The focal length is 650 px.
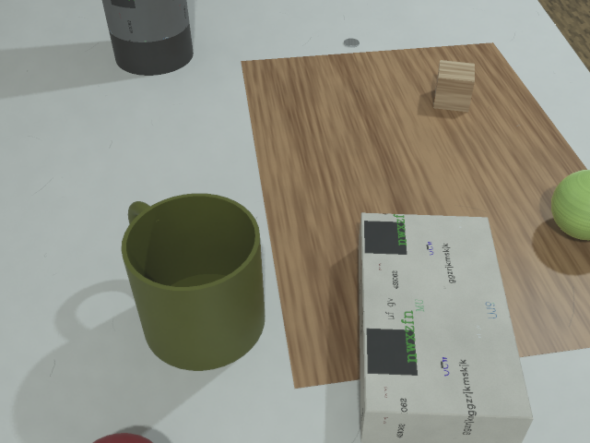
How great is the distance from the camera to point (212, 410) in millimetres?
418

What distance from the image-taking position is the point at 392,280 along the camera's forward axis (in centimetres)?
44.6

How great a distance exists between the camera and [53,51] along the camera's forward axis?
754 mm

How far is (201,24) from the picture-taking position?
2.627 feet

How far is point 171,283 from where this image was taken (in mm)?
489

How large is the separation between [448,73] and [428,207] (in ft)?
0.555

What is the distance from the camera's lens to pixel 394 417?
376mm

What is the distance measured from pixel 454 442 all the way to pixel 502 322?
0.083 m

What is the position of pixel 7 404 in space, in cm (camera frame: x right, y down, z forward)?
(-18.6, 11.8, 42.3)

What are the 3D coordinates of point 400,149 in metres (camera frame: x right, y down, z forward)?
(0.101, -0.068, 0.615)

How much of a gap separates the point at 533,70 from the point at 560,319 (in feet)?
1.173

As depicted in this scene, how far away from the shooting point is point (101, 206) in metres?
0.561

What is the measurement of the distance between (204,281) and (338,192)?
15.1 centimetres

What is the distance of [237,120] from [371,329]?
12.27 inches

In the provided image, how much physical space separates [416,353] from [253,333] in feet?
0.371

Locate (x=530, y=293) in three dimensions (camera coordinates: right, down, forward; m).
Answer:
(0.179, 0.055, 0.485)

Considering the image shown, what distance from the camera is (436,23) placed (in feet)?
2.629

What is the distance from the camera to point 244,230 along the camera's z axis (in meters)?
0.444
